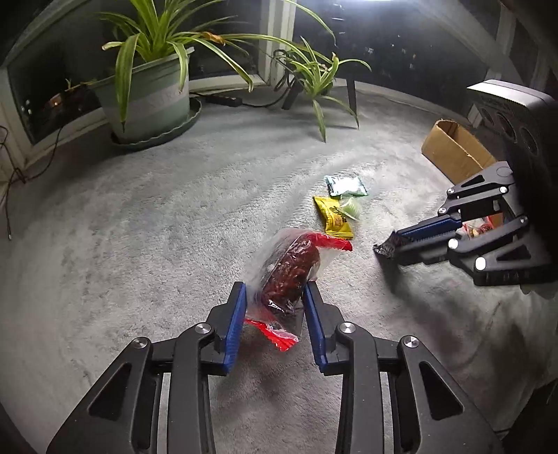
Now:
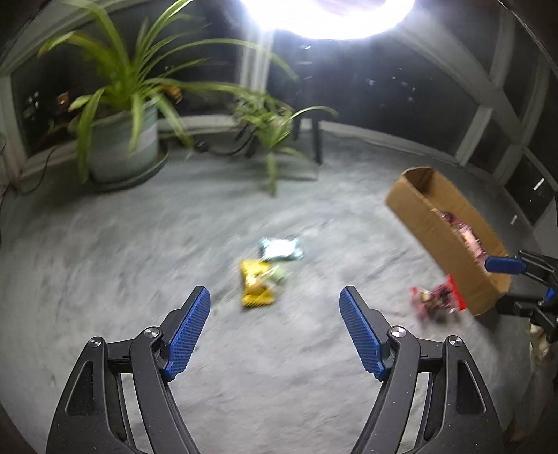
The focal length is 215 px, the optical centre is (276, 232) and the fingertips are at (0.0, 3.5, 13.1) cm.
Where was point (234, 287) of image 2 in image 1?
[313, 223]
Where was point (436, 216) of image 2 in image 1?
[472, 161]
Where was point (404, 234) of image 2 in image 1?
[444, 179]
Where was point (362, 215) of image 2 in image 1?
[406, 160]
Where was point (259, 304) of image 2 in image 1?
[342, 238]
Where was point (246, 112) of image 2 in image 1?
[289, 60]
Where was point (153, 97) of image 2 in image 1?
[190, 46]
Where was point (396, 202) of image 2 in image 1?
[433, 149]
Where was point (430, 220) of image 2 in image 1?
[466, 165]
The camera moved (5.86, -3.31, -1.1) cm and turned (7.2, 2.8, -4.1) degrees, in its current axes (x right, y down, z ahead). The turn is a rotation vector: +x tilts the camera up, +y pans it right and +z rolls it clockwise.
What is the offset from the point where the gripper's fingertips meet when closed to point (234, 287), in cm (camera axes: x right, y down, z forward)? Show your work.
In image 1: (313, 223)
Lens distortion: small
With the camera's turn undone = (313, 223) rotated by (-7.2, -2.8, 4.1) degrees = (302, 252)
Parallax in x = 302 − 234 = 68 px
Pixels from centre = 302 − 276 = 26 px
Depth = (focal length × move right − pixels from centre × move ahead) / parallax = (215 × 5.86 − 26 × (-1.1)) / 68 = (1259.9 − (-28.6)) / 68 = 1288.5 / 68 = 18.9 cm
Right of the camera ≈ -3.8 cm
Down from the camera ≈ 5.1 cm
From the fingertips = (right, down, depth) − fingertips = (-3.8, 5.1, 18.9) − (0.0, 3.5, 13.1) = (-3.8, 1.6, 5.8) cm
Between the fingers? no
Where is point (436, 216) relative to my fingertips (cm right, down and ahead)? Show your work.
In image 1: (472, 161)
Lens distortion: too large to triangulate
Depth ≈ 22.8 cm
Right of the camera ≈ 21.4 cm
Down from the camera ≈ -2.1 cm
From the fingertips = (right, down, depth) − fingertips = (21.4, -2.1, 22.8) − (0.0, 3.5, 13.1) = (21.4, -5.6, 9.7) cm
Between the fingers? no
